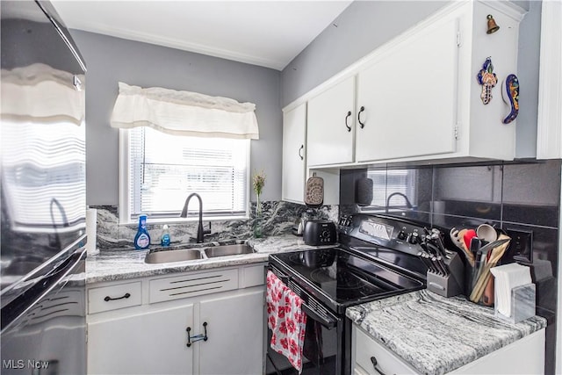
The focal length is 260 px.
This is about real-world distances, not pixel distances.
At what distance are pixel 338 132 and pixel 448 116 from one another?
0.71 meters

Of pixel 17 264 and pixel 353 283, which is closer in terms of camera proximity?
pixel 17 264

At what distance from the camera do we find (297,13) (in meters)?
1.71

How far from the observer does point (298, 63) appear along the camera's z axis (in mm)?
2230

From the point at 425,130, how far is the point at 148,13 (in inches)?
73.6

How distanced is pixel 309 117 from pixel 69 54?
57.9 inches

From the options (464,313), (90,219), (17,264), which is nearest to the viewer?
(17,264)

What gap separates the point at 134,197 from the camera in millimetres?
2057

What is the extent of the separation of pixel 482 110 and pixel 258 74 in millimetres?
1917

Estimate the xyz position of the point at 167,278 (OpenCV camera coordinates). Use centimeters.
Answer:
(-69, 56, 158)

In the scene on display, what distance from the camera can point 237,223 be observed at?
7.68 feet

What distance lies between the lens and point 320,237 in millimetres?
1985

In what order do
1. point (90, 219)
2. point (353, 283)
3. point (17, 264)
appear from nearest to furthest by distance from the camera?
1. point (17, 264)
2. point (353, 283)
3. point (90, 219)

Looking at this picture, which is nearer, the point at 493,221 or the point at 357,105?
the point at 493,221

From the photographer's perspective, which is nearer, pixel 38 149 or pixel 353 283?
pixel 38 149

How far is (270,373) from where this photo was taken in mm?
1760

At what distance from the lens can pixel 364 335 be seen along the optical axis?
1000mm

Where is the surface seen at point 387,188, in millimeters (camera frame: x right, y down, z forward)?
(697, 6, 1692)

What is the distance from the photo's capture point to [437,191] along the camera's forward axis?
1377 millimetres

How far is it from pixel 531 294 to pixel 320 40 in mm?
1883

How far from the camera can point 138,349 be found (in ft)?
4.95

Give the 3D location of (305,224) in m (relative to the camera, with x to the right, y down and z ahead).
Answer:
(0.20, 0.30, 2.10)

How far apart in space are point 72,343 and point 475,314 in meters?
1.49
